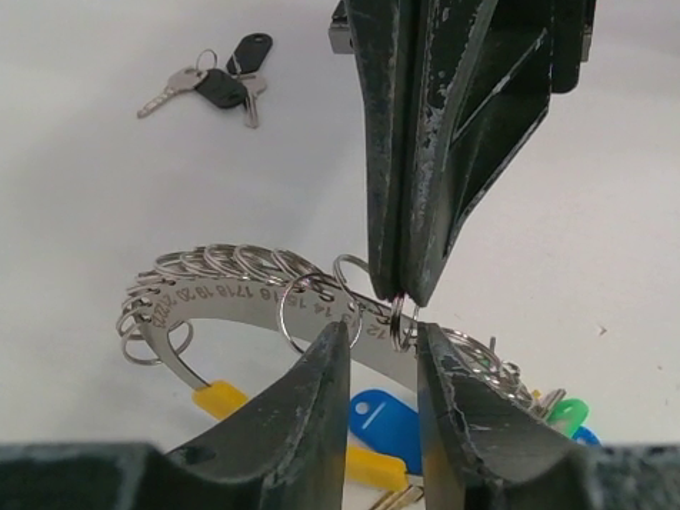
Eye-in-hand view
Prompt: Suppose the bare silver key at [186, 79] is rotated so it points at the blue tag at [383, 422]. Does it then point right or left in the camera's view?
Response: right

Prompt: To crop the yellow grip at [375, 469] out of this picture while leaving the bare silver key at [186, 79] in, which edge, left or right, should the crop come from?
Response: right

